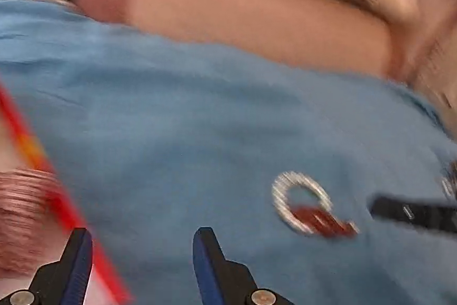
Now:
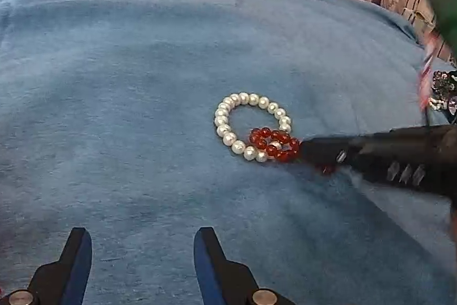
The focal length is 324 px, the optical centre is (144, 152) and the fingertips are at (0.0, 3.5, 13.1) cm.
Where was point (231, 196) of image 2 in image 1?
[283, 259]
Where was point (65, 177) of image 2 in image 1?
[159, 231]
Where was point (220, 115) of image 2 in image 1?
[275, 190]
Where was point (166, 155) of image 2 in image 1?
[235, 222]
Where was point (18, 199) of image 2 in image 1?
[123, 245]
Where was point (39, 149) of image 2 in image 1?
[136, 203]
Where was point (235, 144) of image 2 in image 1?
[287, 216]
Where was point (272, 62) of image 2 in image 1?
[319, 146]
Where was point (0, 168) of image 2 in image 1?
[105, 217]
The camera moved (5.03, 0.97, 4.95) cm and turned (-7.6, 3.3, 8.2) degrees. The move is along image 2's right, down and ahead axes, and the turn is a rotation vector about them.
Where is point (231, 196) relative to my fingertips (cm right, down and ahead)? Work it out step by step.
In image 1: (283, 259)
Lens distortion: too large to triangulate
Depth by eye ≈ 18.9 cm
Right of the camera ≈ 5.3 cm
Down from the camera ≈ 2.6 cm
From the fingertips = (right, down, depth) - fingertips = (5.3, 2.6, 18.9) - (0.0, 3.5, 13.1) = (5.3, -0.9, 5.8) cm
If I closed now, would that point be between the fingertips? no
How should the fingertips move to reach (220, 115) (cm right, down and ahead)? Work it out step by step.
In image 1: (275, 190)
Lens distortion: too large to triangulate
Depth by eye ≈ 23.5 cm
Right of the camera = (x - centre x) * depth / focal length = (220 - 144) * 23.5 / 324 = 5.5 cm
Down from the camera = (y - centre y) * depth / focal length = (115 - 152) * 23.5 / 324 = -2.7 cm
From the fingertips = (right, down, depth) - fingertips = (5.5, -2.7, 23.5) - (0.0, 3.5, 13.1) = (5.5, -6.2, 10.4) cm
If I closed now, would that point be between the fingertips? no
